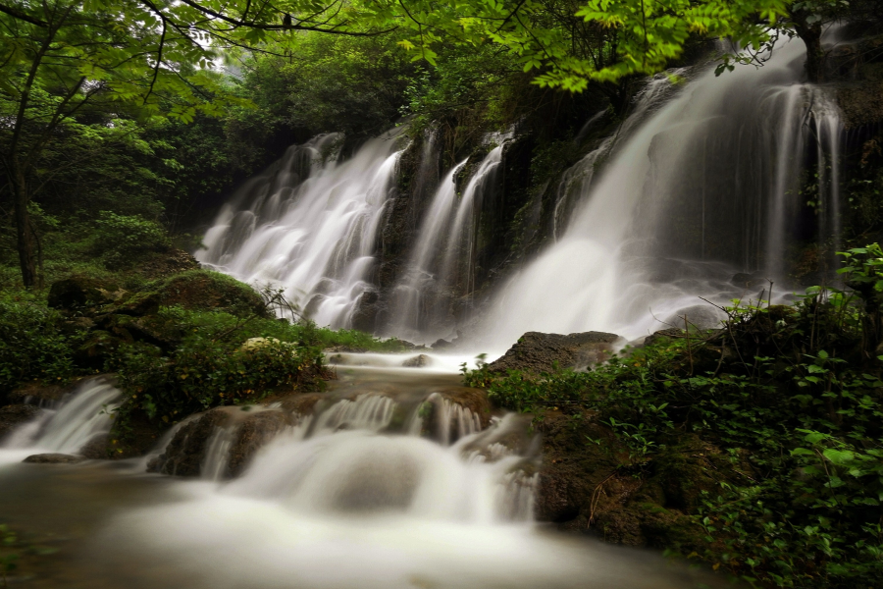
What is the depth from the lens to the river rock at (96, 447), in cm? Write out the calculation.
Edge pixels: (78, 452), (109, 452)
Actual span across the view: about 33.9 cm
Span in the image = 109 - 78 = 31 px
Focal length: about 500 px
Distance = focal length * actual span / span in the image = 500 * 33.9 / 31 = 546.8 cm
